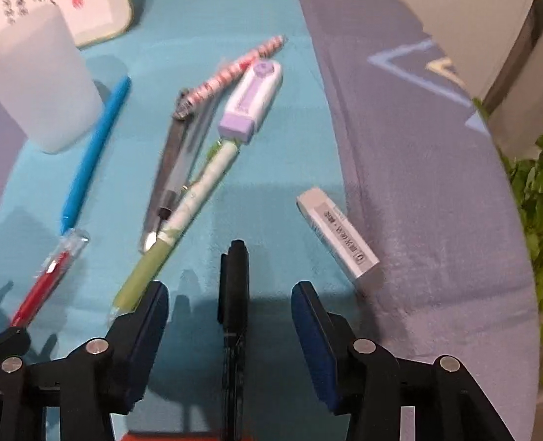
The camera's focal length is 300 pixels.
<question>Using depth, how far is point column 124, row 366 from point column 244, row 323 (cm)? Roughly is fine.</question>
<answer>7 centimeters.</answer>
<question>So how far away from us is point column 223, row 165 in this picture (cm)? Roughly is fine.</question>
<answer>17 centimeters.</answer>
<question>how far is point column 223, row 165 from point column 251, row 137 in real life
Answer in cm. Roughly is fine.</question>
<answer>3 centimeters.</answer>
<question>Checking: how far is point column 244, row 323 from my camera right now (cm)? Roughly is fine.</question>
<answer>13 centimeters.</answer>
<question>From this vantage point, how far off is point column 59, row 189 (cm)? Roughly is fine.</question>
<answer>17 centimeters.</answer>
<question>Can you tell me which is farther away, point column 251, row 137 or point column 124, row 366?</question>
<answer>Point column 251, row 137.</answer>
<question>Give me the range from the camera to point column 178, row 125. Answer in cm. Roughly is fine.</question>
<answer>19 centimeters.</answer>
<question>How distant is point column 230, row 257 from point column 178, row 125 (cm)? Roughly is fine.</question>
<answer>10 centimeters.</answer>
